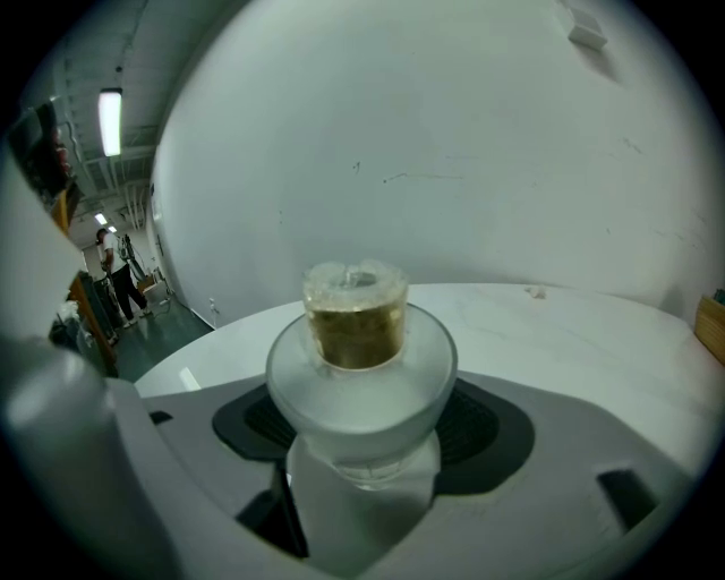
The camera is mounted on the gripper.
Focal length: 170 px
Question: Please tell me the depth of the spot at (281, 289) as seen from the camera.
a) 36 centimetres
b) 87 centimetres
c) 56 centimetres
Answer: c

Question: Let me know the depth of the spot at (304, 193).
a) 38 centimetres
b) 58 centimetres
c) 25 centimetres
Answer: a

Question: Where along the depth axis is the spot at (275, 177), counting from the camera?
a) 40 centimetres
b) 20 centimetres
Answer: a

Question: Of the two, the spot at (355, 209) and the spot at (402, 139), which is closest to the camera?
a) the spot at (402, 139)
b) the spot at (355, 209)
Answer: a

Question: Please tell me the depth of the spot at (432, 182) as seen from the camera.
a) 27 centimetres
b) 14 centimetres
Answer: a

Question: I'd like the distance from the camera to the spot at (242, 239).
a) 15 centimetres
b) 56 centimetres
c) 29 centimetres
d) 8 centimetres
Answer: b

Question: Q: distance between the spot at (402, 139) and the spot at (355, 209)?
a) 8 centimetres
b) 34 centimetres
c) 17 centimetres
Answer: c

